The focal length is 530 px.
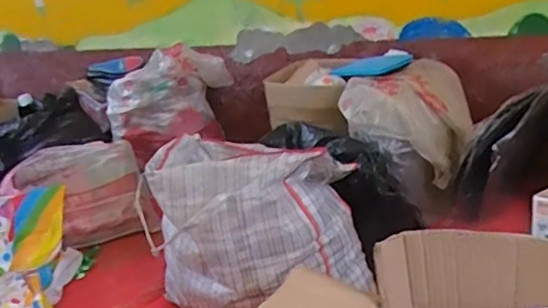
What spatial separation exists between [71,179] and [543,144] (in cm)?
162.9

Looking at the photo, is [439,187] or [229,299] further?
[439,187]

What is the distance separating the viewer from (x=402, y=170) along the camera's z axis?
1.653 meters

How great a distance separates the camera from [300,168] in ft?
3.744

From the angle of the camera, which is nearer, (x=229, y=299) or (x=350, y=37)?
(x=229, y=299)

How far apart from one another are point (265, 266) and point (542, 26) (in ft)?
4.189

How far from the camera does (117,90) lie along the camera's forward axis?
2.271m

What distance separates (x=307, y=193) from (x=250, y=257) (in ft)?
0.610

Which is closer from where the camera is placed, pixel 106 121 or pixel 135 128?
pixel 135 128

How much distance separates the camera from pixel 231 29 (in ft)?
7.889

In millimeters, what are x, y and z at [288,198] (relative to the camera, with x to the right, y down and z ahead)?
(32, 94, 1130)

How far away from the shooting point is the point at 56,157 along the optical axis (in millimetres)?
1925

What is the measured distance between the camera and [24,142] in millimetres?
2687

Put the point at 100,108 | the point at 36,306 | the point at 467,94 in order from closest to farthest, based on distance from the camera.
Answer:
the point at 36,306 < the point at 467,94 < the point at 100,108

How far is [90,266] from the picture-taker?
170.8 centimetres

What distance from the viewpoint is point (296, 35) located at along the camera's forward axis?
2.067 m

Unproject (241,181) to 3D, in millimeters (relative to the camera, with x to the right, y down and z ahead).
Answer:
(-68, 59, 1119)

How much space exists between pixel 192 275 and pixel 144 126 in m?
1.119

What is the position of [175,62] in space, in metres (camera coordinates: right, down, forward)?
(-0.380, -0.353, 2.061)

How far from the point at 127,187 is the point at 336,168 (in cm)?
92.6

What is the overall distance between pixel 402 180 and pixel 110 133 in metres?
1.409

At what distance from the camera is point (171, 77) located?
2.105 m

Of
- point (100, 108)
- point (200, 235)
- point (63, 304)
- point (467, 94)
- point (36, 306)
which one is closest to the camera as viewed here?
point (200, 235)
